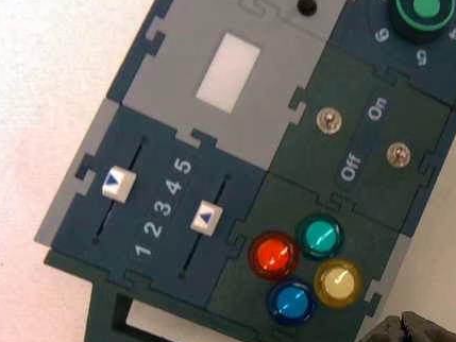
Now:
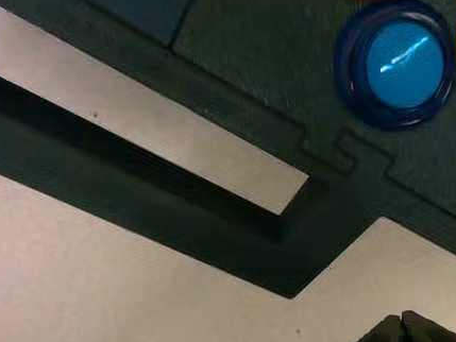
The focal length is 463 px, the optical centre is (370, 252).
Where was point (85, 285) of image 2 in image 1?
out of view
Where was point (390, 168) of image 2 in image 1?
[296, 341]
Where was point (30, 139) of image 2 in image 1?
out of view
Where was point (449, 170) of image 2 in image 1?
[322, 339]
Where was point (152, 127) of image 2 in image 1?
[190, 339]
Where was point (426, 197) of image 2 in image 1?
out of view
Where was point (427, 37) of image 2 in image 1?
[299, 291]
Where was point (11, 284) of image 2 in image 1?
out of view
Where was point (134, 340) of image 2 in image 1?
out of view
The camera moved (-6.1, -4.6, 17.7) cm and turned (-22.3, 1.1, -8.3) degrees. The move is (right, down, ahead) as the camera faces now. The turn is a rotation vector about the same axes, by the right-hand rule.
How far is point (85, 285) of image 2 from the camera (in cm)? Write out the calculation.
Match in image 1: out of view, so can't triangulate
Depth ≈ 21.5 cm
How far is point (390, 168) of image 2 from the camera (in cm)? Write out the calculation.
Match in image 1: (296, 341)
Lens distortion: small
With the camera's turn undone = (296, 341) rotated by (22.3, -1.1, 8.3) degrees = (287, 147)
Disparity in x = 287 − 390 = -103 px
Pixels from centre = 287 − 370 = -83 px
Depth = (focal length × move right − pixels from centre × move ahead) ÷ disparity = (463 × (-6.1) − (-83) × 17.7) ÷ (-103) = (-2824.3 − (-1469.1)) ÷ (-103) = -1355.2 ÷ (-103) = 13.2 cm
